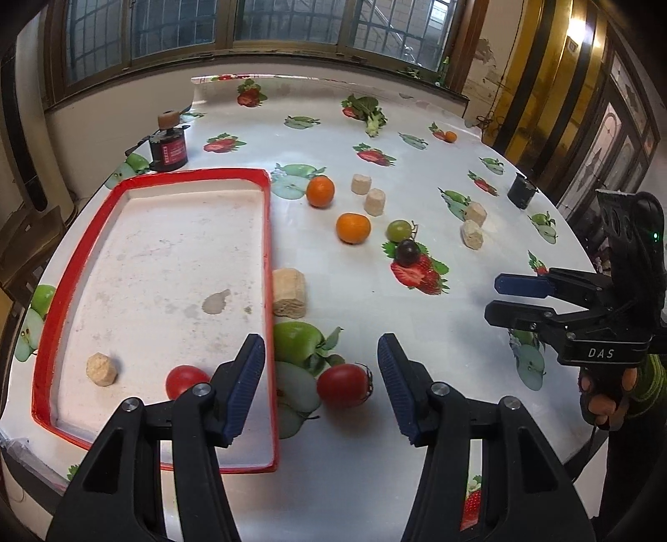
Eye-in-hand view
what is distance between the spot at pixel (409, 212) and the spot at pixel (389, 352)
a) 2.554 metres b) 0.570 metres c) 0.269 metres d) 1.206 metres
c)
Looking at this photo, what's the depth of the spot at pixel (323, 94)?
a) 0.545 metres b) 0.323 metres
a)
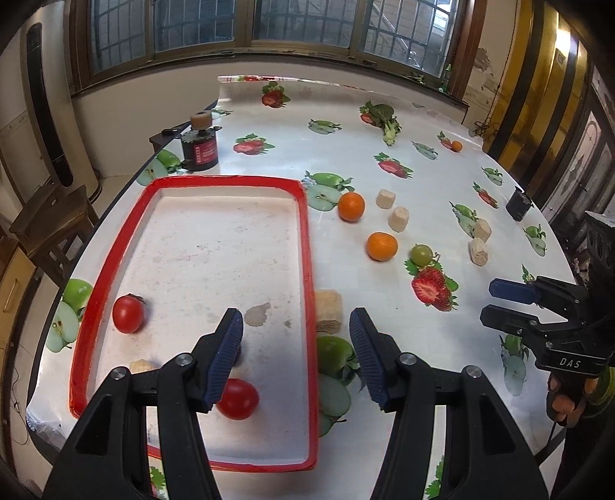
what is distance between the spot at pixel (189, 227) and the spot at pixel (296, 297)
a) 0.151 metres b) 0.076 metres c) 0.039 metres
a)
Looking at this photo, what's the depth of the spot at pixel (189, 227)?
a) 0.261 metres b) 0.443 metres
a)
